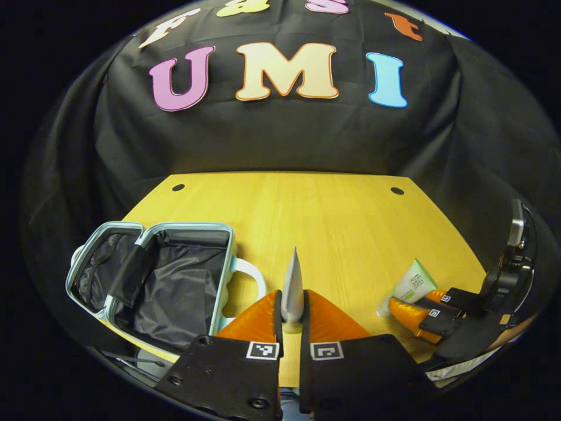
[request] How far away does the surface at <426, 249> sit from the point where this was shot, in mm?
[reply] Looks like 372 mm.
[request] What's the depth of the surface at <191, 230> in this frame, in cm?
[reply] 37.5 cm from the camera.
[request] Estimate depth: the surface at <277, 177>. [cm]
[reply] That's 70.4 cm.
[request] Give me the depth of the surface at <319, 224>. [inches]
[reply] It's about 18.9 in away.
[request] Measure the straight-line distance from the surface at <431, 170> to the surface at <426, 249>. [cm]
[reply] About 49.1 cm apart.
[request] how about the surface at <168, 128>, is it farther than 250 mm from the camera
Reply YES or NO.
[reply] YES
